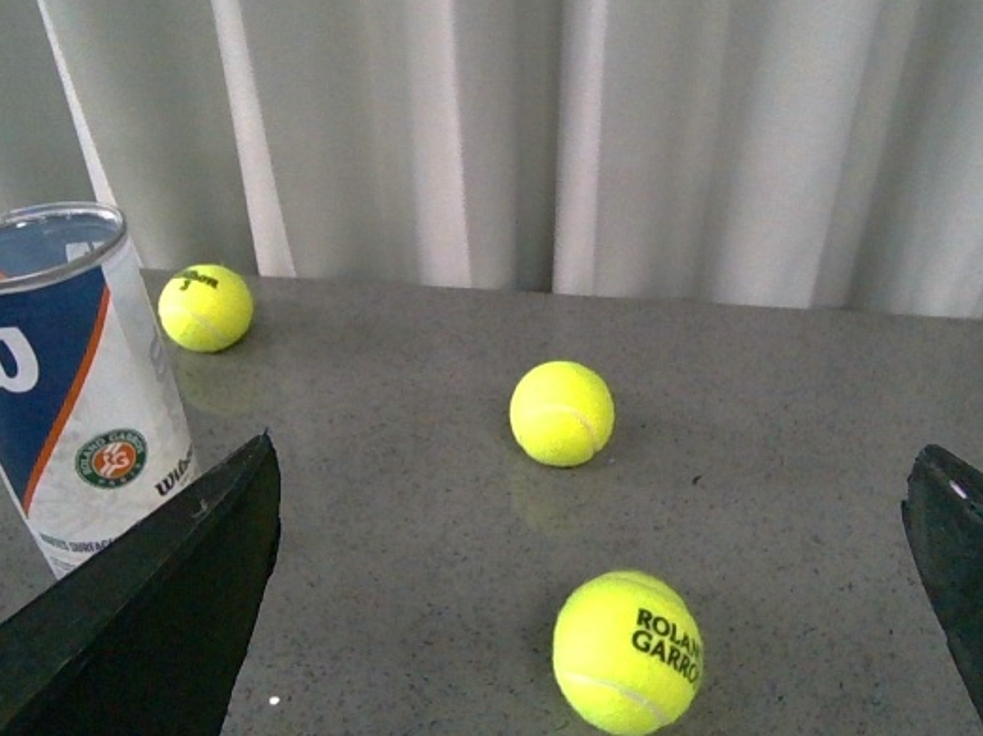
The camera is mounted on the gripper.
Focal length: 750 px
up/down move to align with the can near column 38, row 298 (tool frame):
0.068 m down
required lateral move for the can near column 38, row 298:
left
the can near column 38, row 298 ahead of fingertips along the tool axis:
0.158 m
